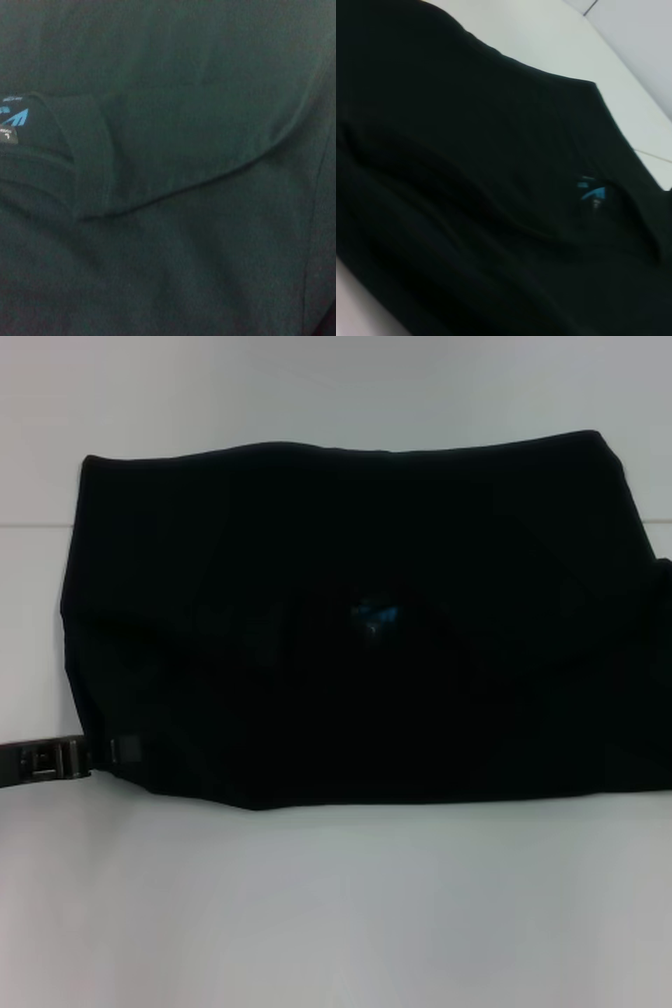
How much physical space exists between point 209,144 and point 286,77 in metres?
0.062

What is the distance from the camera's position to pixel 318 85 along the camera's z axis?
0.245m

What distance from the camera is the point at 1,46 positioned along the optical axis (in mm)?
396

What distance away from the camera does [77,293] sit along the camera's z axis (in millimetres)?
249

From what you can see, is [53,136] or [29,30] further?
[29,30]

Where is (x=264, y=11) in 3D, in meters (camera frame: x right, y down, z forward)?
(0.065, -0.105, 0.286)

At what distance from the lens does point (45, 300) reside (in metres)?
0.259

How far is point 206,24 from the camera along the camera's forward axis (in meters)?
0.303

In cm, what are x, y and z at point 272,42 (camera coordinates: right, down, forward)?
(6.7, -8.1, 27.3)

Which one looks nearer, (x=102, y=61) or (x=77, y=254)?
(x=77, y=254)

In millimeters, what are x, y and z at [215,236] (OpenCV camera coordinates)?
(27, 38, 234)

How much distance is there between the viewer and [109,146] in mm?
286

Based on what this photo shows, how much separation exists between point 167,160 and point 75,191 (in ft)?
0.218

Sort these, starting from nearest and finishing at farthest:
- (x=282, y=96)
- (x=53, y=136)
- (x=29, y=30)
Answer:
(x=282, y=96), (x=53, y=136), (x=29, y=30)

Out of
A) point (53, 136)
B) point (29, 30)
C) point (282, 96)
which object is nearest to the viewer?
point (282, 96)

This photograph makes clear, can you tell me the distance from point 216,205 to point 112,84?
13.0cm

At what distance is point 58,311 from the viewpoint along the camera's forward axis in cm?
25.3

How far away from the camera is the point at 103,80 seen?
32.2 centimetres

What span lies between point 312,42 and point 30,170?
209mm

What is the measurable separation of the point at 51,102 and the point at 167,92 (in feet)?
0.324

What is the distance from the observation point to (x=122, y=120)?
0.962ft

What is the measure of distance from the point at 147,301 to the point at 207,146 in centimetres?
9.7

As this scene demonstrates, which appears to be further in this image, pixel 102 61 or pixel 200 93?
pixel 102 61
